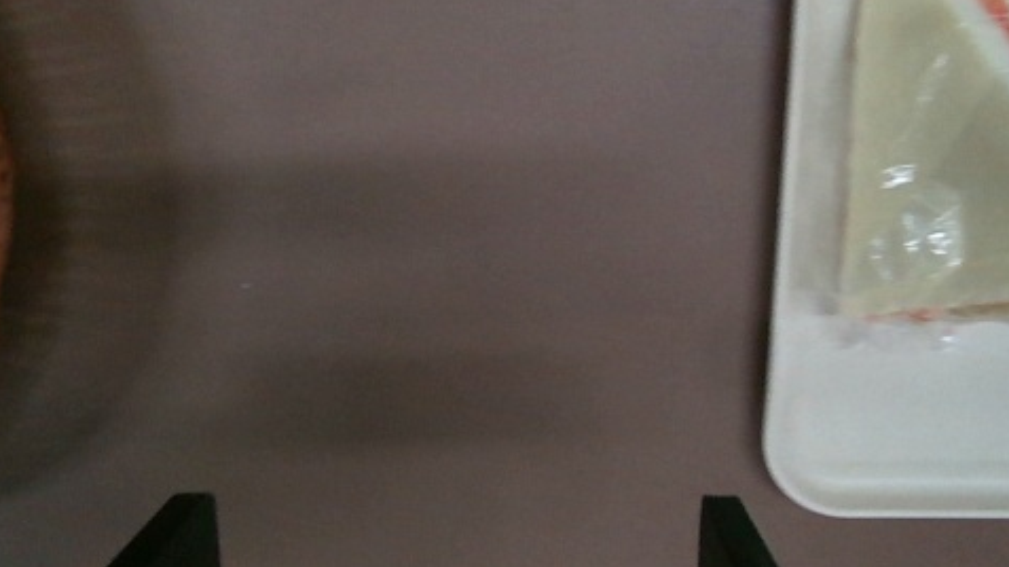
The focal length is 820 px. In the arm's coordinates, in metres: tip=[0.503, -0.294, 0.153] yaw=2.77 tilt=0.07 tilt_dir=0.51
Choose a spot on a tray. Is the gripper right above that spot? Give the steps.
Tray: pixel (942, 447)
Going straight down, the gripper lands at: (509, 292)
Gap right in the image ~ 0.170 m
Gap up in the image ~ -0.064 m
Image right, in the arm's axes = (cos(yaw), sin(yaw)) = (cos(2.77), sin(2.77)) = (-0.932, 0.363)
Image up, in the arm's axes = (-sin(yaw), cos(yaw)) = (-0.363, -0.932)
Move = gap right * image right + gap up * image up = 0.170 * (-0.932, 0.363) + (-0.064) * (-0.363, -0.932) = (-0.135, 0.121) m
Goal = tip + move = (0.503, -0.294) + (-0.135, 0.121) = (0.368, -0.173) m
Length of the move = sqrt((-0.135)**2 + 0.121**2) = 0.181 m
Lined up (within 0.02 m)? 0.181 >= 0.02, so no
